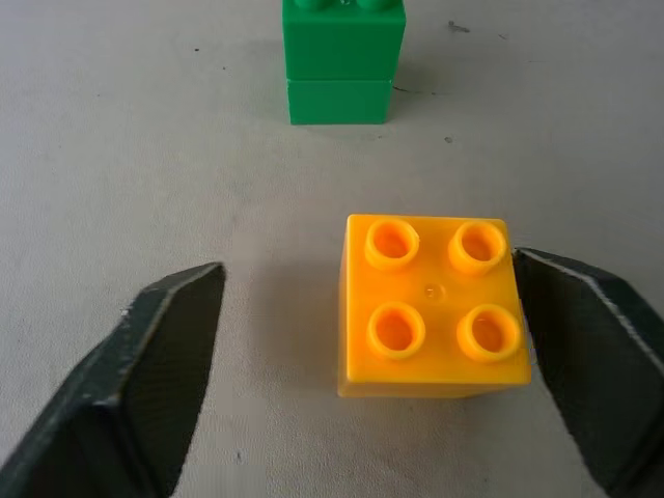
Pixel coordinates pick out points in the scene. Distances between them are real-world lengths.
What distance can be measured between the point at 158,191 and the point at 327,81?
61 mm

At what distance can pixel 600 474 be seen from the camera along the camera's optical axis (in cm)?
6.8

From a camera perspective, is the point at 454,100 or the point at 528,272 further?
the point at 454,100

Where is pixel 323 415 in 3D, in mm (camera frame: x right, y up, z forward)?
(-2, -40, 98)

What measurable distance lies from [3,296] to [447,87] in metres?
0.15

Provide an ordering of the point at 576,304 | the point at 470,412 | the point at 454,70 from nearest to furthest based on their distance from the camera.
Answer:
1. the point at 576,304
2. the point at 470,412
3. the point at 454,70

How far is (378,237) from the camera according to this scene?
0.09 m

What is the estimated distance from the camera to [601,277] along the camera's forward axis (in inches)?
2.89

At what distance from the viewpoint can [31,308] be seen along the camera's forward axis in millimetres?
109

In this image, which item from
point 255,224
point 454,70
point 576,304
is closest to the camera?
point 576,304

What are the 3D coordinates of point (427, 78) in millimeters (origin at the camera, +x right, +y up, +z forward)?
(34, 62, 146)

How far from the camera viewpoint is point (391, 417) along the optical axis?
0.322 ft

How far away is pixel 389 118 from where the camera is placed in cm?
13.9

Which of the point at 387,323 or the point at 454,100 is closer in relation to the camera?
the point at 387,323

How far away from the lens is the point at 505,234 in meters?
0.09

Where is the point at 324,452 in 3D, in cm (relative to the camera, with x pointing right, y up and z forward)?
(-0.2, -4.7, 9.5)

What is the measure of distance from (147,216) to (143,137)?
0.03m

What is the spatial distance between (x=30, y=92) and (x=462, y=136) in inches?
5.87

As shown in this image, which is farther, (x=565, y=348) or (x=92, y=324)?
(x=92, y=324)

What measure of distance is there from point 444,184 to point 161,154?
91mm

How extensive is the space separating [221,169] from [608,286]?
106 mm

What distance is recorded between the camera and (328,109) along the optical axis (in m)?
0.13

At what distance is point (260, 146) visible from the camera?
0.436 ft
